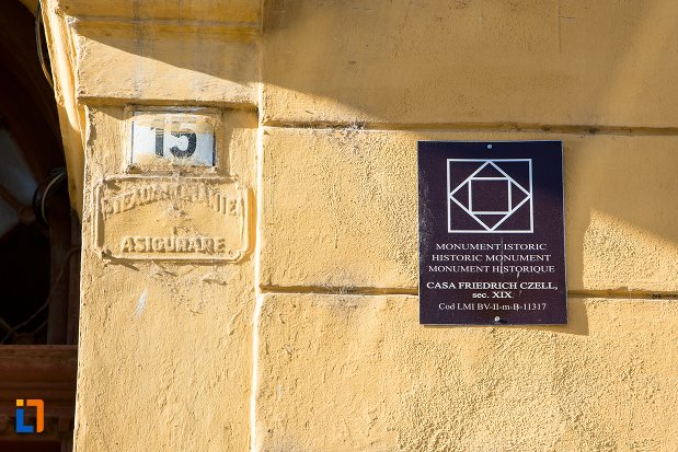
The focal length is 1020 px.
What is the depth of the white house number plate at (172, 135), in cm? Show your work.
Opposite edges: (129, 136), (215, 139)
True size ≈ 29.2 cm
Apparent size = √((215 - 129)² + (139 - 136)²) = 86 px
Distance = focal length · true size / apparent size = 1020 · 29.2 / 86 = 346.3 cm
